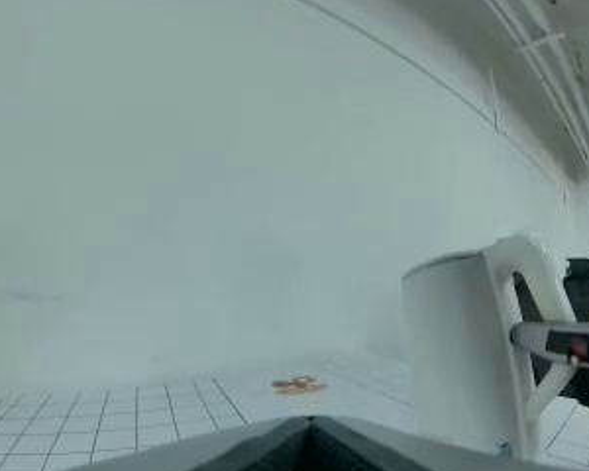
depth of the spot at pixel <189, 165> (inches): 30.2
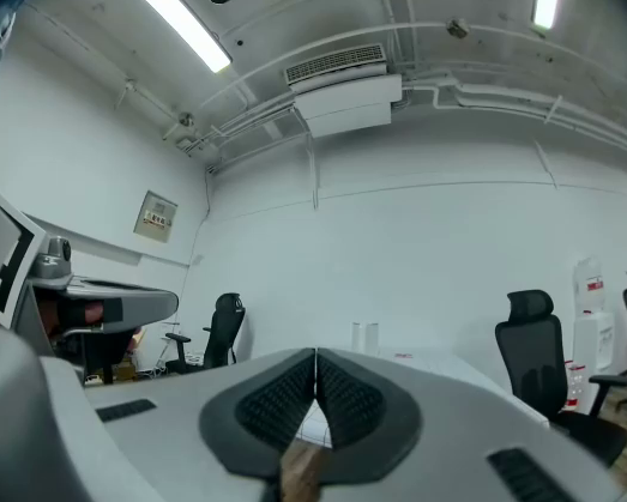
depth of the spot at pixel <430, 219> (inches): 52.8
